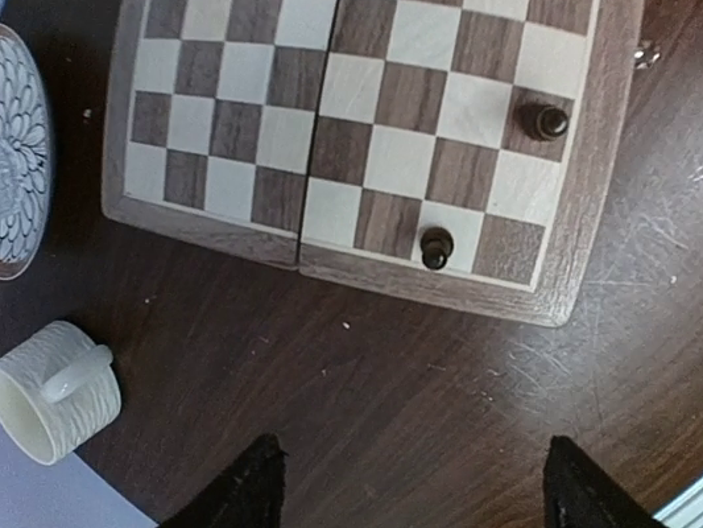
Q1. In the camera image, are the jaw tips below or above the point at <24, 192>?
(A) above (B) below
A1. (B) below

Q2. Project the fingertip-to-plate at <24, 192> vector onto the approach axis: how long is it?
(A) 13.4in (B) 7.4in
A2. (B) 7.4in

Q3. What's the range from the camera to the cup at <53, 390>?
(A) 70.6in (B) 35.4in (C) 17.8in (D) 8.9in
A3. (D) 8.9in

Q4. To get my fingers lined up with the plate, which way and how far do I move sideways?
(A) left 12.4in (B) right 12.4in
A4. (A) left 12.4in

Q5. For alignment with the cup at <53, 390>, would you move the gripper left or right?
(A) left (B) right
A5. (A) left

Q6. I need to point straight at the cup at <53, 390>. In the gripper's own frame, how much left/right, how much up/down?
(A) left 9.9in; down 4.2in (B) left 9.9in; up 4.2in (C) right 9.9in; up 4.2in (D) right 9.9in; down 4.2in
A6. (A) left 9.9in; down 4.2in

